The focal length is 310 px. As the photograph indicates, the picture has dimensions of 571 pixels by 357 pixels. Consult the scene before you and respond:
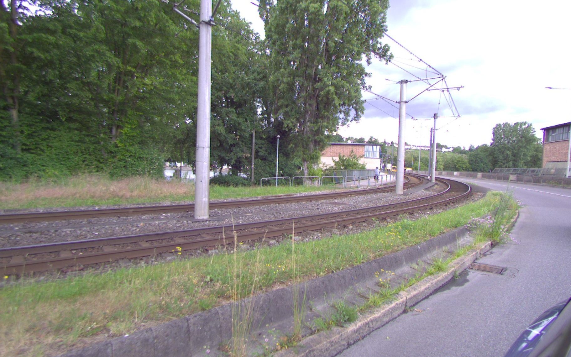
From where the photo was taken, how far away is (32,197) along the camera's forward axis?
10.7m

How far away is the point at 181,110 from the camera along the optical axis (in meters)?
16.3

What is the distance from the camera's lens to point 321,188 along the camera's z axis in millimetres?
19815

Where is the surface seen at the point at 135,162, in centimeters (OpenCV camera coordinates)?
(-794, -82, 1646)

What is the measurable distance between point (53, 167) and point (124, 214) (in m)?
8.27

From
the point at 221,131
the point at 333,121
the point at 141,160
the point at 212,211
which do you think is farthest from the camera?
the point at 333,121

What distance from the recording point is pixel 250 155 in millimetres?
26854

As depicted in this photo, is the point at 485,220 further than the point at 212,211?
No

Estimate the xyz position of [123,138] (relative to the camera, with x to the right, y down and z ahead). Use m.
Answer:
(-8.23, -1.95, 15.84)

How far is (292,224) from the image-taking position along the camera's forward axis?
341 inches

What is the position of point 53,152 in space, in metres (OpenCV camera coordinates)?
(-10.66, -1.15, 14.32)

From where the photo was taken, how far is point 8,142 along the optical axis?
13251 mm

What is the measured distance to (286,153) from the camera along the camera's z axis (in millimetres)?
28661

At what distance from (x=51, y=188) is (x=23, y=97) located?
4.43m

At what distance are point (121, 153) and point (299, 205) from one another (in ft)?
32.6

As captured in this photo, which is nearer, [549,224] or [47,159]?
[549,224]

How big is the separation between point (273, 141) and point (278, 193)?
1273cm

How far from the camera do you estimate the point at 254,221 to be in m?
8.32

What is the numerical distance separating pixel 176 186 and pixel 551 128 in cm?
6237

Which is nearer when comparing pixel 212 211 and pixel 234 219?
pixel 234 219

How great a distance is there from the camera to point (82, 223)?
7251 mm

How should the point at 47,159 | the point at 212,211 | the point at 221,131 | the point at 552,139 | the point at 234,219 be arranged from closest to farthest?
1. the point at 234,219
2. the point at 212,211
3. the point at 47,159
4. the point at 221,131
5. the point at 552,139

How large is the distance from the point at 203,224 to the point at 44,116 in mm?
13952
